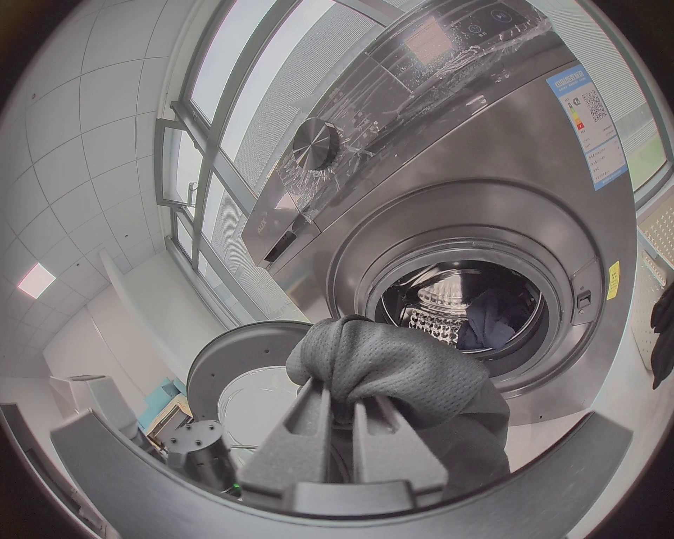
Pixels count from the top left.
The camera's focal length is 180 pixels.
> Which lies at a shorter distance from the camera: the surface at x=281, y=311 or the drum seen at x=436, y=294?
the drum seen at x=436, y=294
> From the camera's viewpoint, is the surface at x=228, y=220 closer in than the surface at x=410, y=177? True or false?
false
> How distant is the surface at x=293, y=245 from the drum seen at x=436, y=294?
roughly 48.2 cm
> what is distance of the surface at x=176, y=291 to the camera
roughly 277.0 cm
